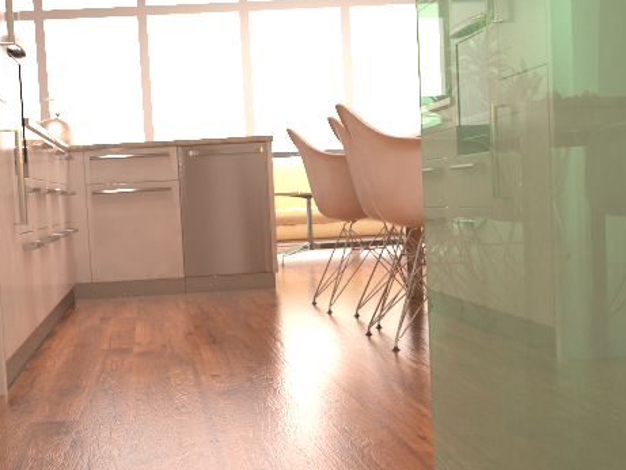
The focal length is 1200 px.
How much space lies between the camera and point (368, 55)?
485 inches

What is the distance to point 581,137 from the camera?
3.53 feet

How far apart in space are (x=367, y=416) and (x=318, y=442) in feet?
1.00

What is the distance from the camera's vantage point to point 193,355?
4.21 meters

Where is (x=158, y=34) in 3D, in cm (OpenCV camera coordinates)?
(-155, -200, 1203)

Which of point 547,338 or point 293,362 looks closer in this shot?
point 547,338

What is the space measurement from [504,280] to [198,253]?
227 inches

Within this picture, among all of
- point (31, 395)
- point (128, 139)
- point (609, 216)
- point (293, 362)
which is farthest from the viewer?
point (128, 139)

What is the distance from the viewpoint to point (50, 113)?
11.9 meters

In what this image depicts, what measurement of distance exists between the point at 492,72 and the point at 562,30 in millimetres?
228

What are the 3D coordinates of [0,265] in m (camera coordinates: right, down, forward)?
(-0.94, 0.09, 3.55)

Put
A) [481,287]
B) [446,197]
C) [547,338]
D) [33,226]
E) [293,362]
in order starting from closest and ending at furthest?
[547,338], [481,287], [446,197], [293,362], [33,226]

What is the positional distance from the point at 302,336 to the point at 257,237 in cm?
249

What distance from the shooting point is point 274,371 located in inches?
147

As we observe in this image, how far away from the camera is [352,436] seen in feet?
8.80

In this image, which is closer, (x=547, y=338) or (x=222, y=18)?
(x=547, y=338)

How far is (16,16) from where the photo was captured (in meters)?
4.53

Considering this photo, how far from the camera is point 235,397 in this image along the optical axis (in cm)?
328

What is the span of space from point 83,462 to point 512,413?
142cm

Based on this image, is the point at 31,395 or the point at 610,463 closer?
the point at 610,463

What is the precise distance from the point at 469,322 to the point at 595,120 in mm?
487

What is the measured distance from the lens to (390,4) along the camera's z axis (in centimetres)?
1233

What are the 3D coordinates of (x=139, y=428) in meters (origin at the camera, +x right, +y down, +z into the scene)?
(-0.42, 0.47, 2.88)
